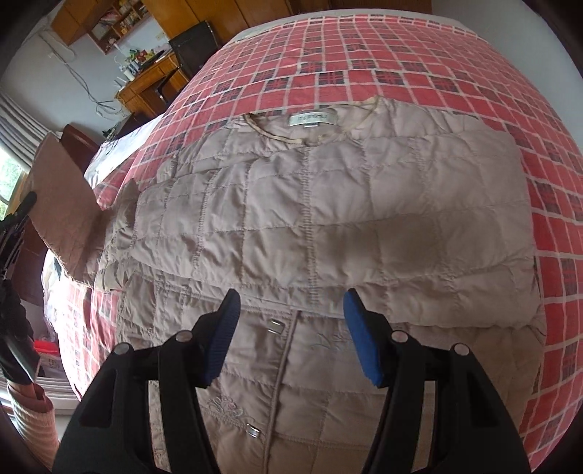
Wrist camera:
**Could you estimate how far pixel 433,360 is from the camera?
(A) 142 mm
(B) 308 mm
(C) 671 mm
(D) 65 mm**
D

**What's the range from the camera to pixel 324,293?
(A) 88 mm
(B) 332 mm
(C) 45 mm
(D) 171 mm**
D

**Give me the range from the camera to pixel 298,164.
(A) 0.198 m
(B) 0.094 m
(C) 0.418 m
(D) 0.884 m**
A

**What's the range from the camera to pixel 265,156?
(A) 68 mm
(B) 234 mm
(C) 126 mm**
B

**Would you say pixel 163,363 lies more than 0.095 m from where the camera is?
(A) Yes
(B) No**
B

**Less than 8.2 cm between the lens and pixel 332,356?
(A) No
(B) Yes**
A

